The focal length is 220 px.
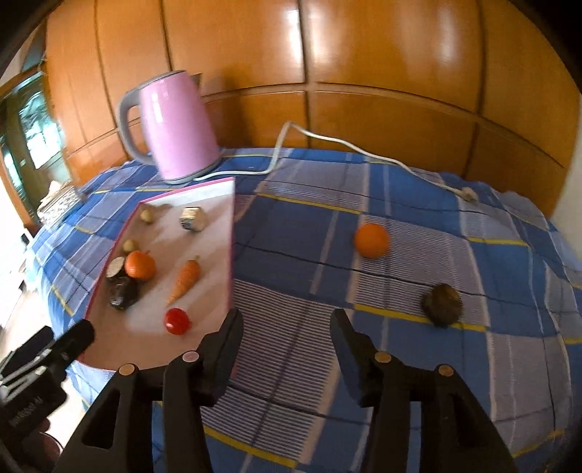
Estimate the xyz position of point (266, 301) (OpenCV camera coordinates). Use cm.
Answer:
(-1.9, 4.7, 21.5)

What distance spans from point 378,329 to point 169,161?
18.04 inches

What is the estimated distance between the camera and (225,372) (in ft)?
0.251

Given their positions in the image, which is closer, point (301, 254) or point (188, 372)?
point (188, 372)

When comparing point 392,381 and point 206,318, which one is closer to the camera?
point 392,381

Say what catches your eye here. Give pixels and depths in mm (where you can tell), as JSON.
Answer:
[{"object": "tabletop", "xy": [401, 354]}, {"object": "dark brown fruit", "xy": [442, 304], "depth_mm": 171}]

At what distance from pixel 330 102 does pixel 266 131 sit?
0.565ft

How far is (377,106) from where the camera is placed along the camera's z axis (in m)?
0.363

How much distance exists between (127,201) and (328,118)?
0.498 metres

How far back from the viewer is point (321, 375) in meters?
0.160

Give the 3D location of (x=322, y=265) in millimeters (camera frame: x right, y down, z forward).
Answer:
(41, 13, 245)

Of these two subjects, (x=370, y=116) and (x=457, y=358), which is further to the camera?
(x=370, y=116)

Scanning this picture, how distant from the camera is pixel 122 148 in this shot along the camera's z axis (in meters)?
0.656

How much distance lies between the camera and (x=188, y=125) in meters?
0.351

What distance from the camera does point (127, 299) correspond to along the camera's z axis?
0.660ft

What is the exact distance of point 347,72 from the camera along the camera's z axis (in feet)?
1.073

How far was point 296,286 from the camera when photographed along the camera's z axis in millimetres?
227

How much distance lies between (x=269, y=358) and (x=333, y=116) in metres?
0.472
